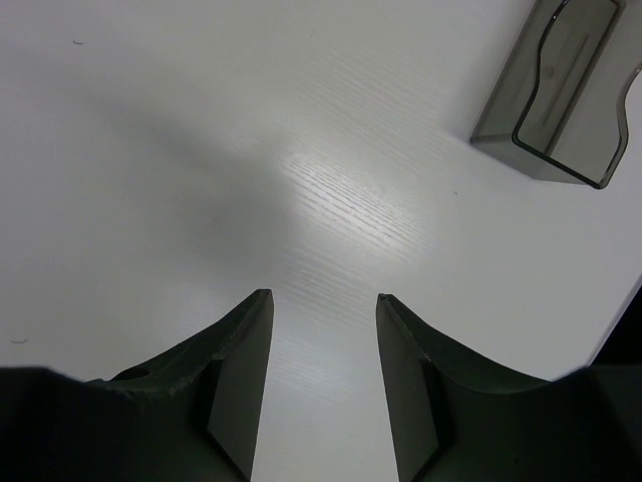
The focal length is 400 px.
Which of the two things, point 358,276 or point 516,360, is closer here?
point 358,276

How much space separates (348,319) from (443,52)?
8.57 inches

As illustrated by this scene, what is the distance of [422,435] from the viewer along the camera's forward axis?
79 mm

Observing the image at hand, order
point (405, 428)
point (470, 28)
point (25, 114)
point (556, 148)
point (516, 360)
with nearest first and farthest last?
point (405, 428)
point (25, 114)
point (470, 28)
point (556, 148)
point (516, 360)

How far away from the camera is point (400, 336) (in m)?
0.101

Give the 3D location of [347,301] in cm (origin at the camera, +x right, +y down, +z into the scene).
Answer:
(1.6, 4.5, 31.8)

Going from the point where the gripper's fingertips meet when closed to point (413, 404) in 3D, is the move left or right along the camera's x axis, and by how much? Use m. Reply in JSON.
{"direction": "right", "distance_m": 0.022}

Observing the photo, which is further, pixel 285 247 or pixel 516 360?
pixel 516 360

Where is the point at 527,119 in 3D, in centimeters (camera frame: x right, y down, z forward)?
(15.8, -10.0, 31.2)

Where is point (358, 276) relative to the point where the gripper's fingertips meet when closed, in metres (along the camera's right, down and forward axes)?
(0.027, 0.003, 0.167)

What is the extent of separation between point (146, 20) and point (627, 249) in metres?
0.429

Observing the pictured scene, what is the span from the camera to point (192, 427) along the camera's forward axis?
6.5 cm

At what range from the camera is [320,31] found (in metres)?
0.275

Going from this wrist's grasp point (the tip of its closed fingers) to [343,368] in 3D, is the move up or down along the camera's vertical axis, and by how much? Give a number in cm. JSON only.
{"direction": "down", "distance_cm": 8.0}

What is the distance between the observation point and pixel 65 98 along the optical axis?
0.846ft

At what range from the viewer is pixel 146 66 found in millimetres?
262

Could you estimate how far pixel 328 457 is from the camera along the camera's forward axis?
345 millimetres

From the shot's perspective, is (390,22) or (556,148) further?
(556,148)

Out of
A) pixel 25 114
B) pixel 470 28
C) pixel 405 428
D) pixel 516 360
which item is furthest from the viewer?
pixel 516 360

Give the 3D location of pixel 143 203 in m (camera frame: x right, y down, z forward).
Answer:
(-0.131, -0.030, 0.279)

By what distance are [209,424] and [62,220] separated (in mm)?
262

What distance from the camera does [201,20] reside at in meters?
0.261

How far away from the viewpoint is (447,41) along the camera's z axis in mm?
291

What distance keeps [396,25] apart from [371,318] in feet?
0.732

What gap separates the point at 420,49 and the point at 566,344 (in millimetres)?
291

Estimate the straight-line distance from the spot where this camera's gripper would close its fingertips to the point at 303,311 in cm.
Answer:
16.9

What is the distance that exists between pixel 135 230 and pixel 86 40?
127 millimetres
